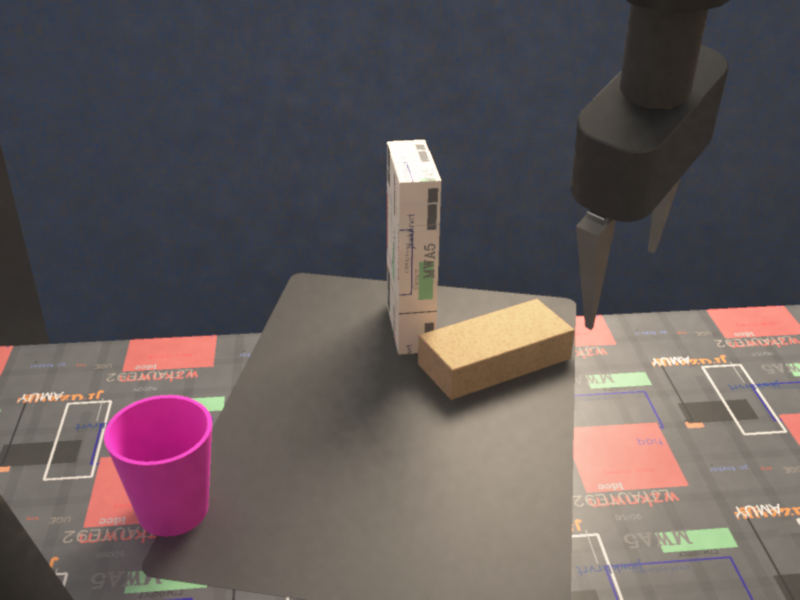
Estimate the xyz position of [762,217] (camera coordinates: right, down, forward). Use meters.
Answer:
(0.510, -0.116, 1.291)

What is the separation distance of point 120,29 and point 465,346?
0.575 m

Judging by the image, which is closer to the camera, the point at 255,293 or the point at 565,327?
the point at 565,327

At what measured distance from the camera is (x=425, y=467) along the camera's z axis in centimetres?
73.8

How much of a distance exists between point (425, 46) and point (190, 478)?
0.658 m

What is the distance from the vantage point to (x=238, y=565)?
653 millimetres

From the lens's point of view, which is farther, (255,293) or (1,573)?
(255,293)

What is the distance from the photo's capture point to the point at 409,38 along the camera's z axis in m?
1.103

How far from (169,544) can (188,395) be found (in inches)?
6.83

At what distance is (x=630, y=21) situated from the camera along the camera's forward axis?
520 mm

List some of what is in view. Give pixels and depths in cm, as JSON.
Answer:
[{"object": "box", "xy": [494, 348], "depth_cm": 81.8}]

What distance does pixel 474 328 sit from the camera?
844 mm

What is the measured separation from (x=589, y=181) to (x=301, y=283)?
0.469 metres

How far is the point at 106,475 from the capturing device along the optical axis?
28.69 inches

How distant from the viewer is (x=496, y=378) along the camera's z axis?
0.824 m

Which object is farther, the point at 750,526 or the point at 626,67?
the point at 750,526

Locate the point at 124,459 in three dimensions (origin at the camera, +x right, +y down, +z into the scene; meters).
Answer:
(-0.188, 0.109, 0.626)

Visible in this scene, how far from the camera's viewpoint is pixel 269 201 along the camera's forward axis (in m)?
1.201
